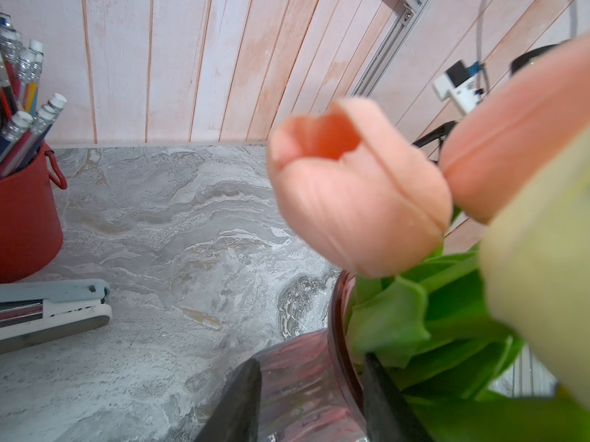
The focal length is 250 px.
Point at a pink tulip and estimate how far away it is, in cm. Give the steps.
Position in the image: (535, 114)
Edges: (525, 67), (582, 130)
Apparent span = √((582 − 525)² + (130 − 67)²) = 85 px
Physical span ≈ 1.7 cm
Depth = focal length × physical span / apparent span = 250 × 1.7 / 85 = 5.0 cm
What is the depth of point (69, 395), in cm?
20.3
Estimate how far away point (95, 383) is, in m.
0.214
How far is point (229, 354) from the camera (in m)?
0.278
